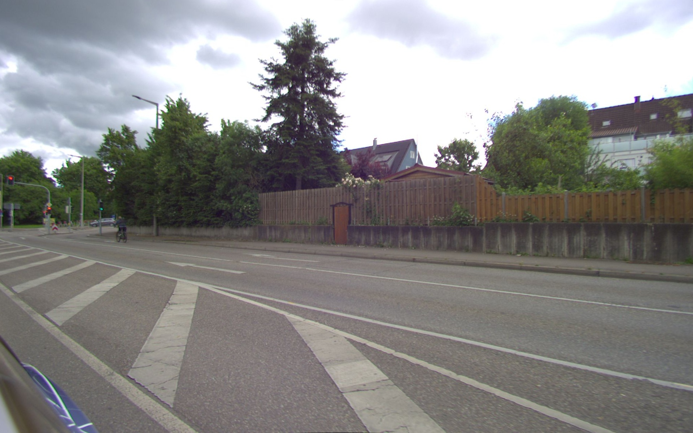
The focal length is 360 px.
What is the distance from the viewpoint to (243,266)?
1161 centimetres

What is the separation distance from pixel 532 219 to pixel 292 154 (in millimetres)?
12843

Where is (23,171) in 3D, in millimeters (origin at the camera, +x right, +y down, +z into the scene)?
(-69351, -9267, 78580)

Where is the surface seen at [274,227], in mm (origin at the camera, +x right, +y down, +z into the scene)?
(-3798, 651, 20439)

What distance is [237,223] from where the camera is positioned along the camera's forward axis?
22.6 metres

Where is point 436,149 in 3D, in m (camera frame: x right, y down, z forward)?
(5.69, -3.78, 21.49)

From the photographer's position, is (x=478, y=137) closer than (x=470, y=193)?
No

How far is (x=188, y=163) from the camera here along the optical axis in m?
24.9

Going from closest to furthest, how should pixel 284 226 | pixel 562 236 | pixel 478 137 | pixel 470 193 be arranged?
pixel 562 236
pixel 470 193
pixel 478 137
pixel 284 226

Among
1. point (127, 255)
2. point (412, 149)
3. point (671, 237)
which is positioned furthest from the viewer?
point (412, 149)

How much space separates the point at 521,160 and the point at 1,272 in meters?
20.9

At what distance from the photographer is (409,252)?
13938mm

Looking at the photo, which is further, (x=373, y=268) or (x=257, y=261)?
(x=257, y=261)

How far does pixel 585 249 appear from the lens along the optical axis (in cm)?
1087

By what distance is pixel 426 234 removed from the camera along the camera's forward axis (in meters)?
14.3

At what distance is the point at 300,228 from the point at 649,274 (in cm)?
1430

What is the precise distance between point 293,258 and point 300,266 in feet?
8.58

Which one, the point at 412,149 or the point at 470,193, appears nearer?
the point at 470,193

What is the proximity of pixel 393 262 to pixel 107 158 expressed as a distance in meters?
35.1

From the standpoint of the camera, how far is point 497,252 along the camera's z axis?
41.1 feet

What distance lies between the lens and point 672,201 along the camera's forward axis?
9.79m

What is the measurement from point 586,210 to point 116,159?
1482 inches

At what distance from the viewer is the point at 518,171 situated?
1872 centimetres
